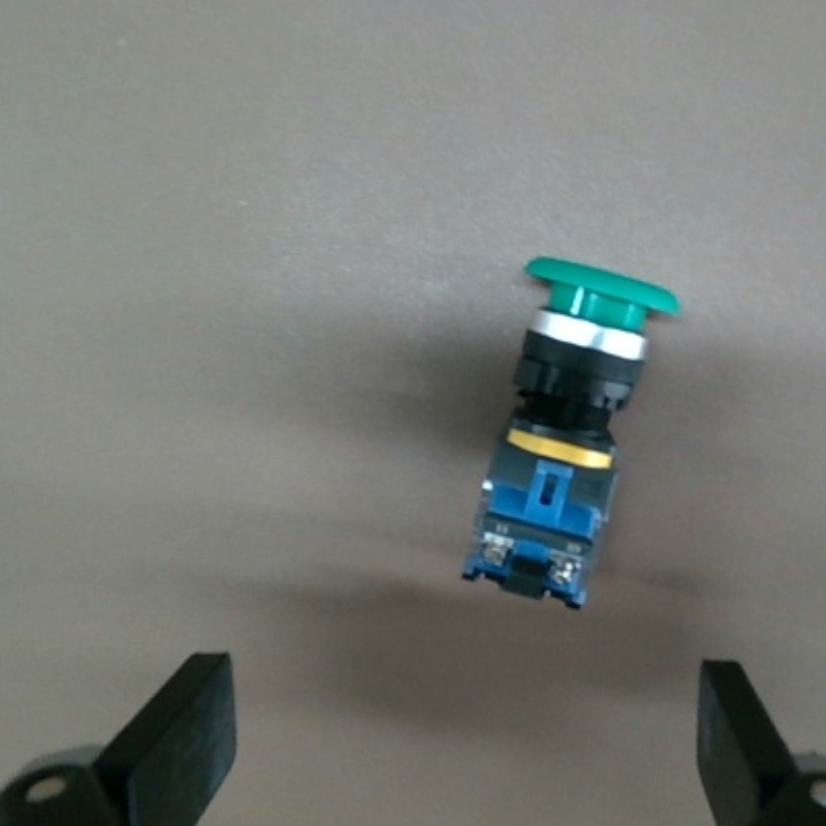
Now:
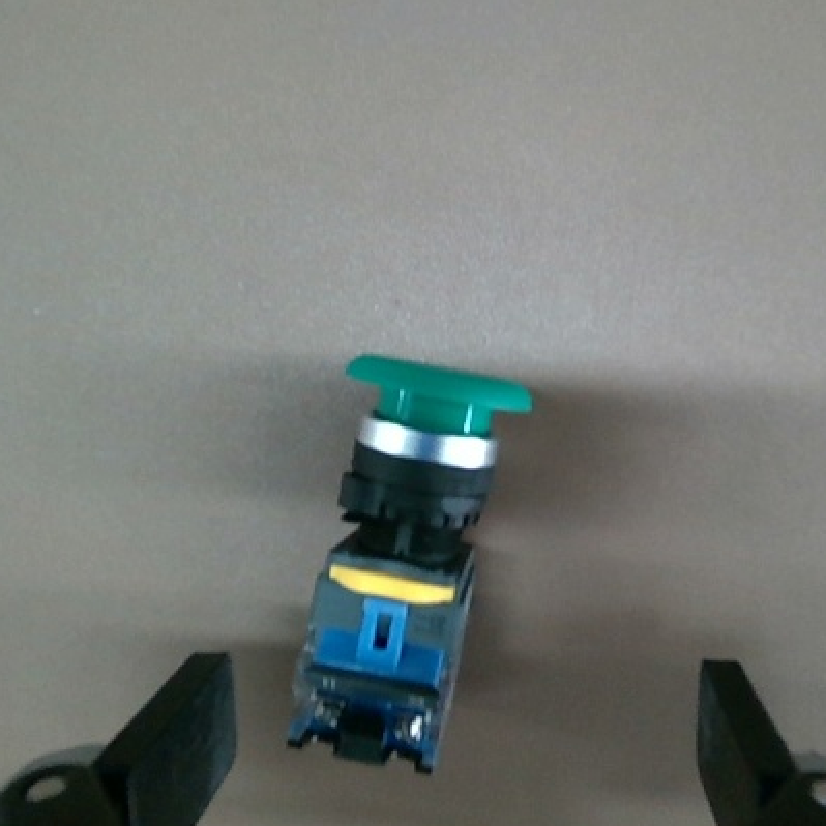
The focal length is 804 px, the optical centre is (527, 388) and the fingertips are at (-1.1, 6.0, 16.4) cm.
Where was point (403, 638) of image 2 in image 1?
[565, 496]
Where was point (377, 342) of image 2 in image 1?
[538, 250]
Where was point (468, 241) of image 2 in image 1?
[624, 165]
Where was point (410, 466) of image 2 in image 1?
[581, 353]
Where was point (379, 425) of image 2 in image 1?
[553, 316]
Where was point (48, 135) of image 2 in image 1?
[257, 45]
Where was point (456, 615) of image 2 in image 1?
[611, 481]
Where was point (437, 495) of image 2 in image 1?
[601, 379]
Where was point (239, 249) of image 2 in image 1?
[420, 158]
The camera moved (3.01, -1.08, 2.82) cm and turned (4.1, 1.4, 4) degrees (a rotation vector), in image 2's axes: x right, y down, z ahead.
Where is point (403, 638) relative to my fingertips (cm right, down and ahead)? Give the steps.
Match in image 1: (565, 496)
Lens distortion: small
Without the rotation = (565, 496) rotated by (-4.1, -1.4, -4) degrees = (555, 553)
Shift in x = 555 - 403 = 152 px
Pixels from centre = 555 - 527 = 28 px
Depth = (focal length × move right - pixels from centre × move ahead) / shift = (804 × 3.01 - 28 × 2.82) / 152 = (2420.04 - 78.96) / 152 = 2341.08 / 152 = 15.4 cm
Right of the camera = (x - centre x) × depth / focal length = (403 - 527) × 15.4 / 804 = -2.4 cm
Down from the camera = (y - centre y) × depth / focal length = (638 - 388) × 15.4 / 804 = 4.8 cm
From the fingertips = (right, down, depth) - fingertips = (-2.4, 4.8, 15.4) - (-1.1, 6.0, 16.4) = (-1.3, -1.2, -1.0) cm
Would the fingertips close on that exact spot? maybe
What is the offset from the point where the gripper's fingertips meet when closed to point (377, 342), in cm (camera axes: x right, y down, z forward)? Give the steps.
Match in image 1: (538, 250)
Lens distortion: small
Without the rotation = (538, 250) rotated by (-4.1, -1.4, -4) degrees = (511, 309)
Shift in x = 511 - 377 = 134 px
Pixels from centre = 511 - 527 = -16 px
Depth = (focal length × move right - pixels from centre × move ahead) / shift = (804 × 3.01 - (-16) × 2.82) / 134 = (2420.04 - (-45.12)) / 134 = 2465.16 / 134 = 18.4 cm
Right of the camera = (x - centre x) × depth / focal length = (377 - 527) × 18.4 / 804 = -3.4 cm
Down from the camera = (y - centre y) × depth / focal length = (342 - 388) × 18.4 / 804 = -1.1 cm
From the fingertips = (right, down, depth) - fingertips = (-3.4, -1.1, 18.4) - (-1.1, 6.0, 16.4) = (-2.3, -7.1, 2.0) cm
Would the fingertips close on that exact spot? no
